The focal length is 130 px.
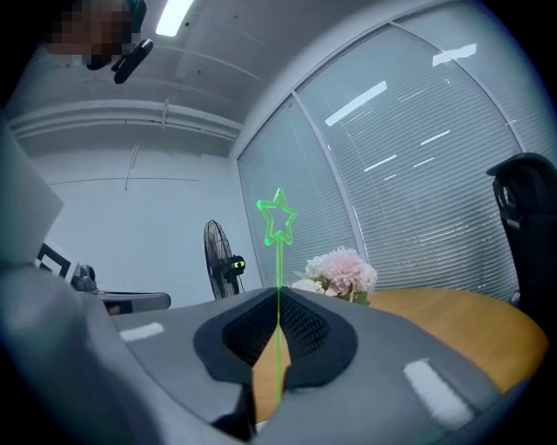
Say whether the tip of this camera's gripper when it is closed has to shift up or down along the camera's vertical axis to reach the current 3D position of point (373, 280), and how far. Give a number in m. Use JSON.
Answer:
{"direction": "down", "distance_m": 0.033}

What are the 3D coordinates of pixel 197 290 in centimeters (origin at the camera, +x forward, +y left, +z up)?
(113.9, 83.9, -71.7)

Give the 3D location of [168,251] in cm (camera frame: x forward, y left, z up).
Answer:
(110.0, 112.8, -31.0)

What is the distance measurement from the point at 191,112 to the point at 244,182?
1117 mm

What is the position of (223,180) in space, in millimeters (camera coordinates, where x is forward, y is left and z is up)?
(1767, 796, 593)

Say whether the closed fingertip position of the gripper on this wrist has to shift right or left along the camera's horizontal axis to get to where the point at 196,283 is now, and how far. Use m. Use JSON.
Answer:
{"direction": "left", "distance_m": 0.845}

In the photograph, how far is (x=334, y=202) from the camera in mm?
804

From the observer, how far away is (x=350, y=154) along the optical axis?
0.698m

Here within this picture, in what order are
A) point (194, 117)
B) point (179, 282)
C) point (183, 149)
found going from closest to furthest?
point (179, 282) < point (194, 117) < point (183, 149)

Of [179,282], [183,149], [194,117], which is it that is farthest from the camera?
[183,149]

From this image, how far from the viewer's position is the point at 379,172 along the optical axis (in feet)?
1.951

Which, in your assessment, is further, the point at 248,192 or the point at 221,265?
the point at 248,192

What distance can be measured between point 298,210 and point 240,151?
124.2 centimetres

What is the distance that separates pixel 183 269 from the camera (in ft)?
3.714

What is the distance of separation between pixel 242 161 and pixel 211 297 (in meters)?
1.695

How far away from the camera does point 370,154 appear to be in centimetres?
61.3

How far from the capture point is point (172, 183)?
1.325 m

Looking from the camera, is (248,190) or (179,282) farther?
(248,190)

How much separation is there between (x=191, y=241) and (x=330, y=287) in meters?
1.509

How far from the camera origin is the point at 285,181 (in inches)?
43.75

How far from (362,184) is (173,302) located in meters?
1.841

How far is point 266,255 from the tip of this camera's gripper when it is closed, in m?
1.291

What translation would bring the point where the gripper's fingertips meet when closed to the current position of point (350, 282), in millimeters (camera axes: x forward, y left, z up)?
(57, -109, -35)

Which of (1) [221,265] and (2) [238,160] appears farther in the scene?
(2) [238,160]

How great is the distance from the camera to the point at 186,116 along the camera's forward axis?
3.818ft

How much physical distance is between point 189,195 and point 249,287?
4.292 feet

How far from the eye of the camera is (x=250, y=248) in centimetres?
150.4
